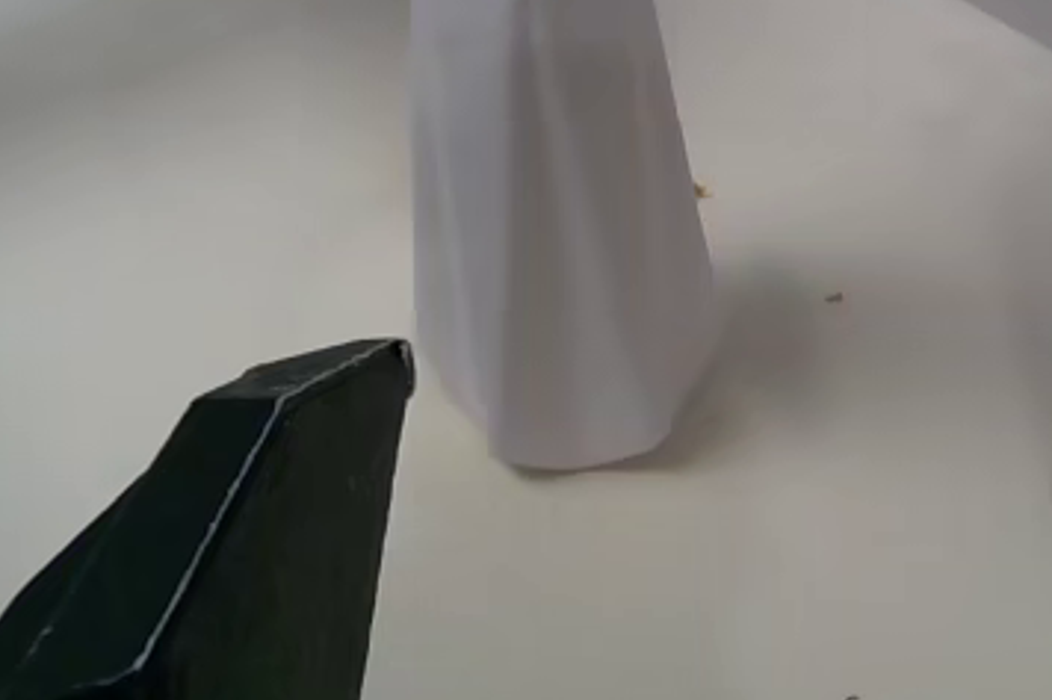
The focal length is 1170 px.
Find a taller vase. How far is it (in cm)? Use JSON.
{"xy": [562, 261], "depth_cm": 25.3}
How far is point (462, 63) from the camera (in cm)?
22.7
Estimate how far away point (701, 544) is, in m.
0.29
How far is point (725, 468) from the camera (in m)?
0.30
